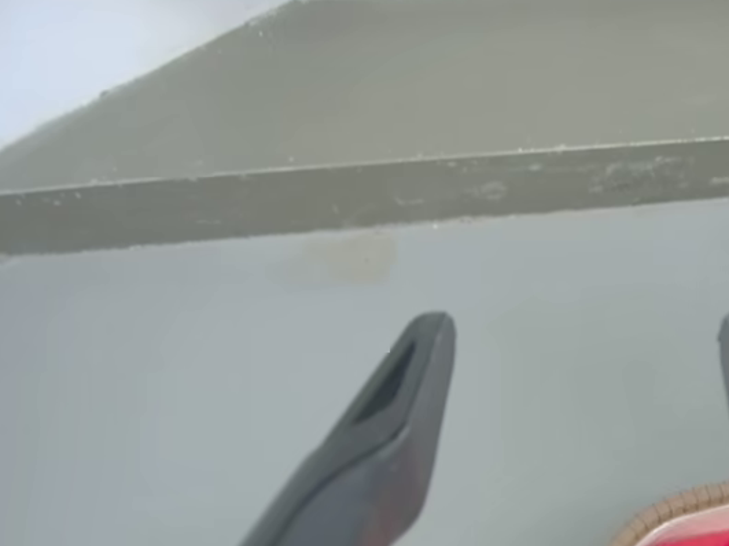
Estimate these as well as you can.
> pixel (91, 221) further from lens than pixel (700, 198)
Yes or no?
yes
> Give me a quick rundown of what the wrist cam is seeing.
A dark grey gripper finger reaches up from the bottom over a plain pale grey surface, with part of another dark piece at the right edge. A darker grey band with scuffs and specks runs across the upper part, with a grey-beige area above it. A curved tan ribbed edge with something red inside it shows in the bottom right corner.
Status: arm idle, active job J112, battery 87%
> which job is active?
J112
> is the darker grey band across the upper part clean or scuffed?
Scuffed, with pale specks
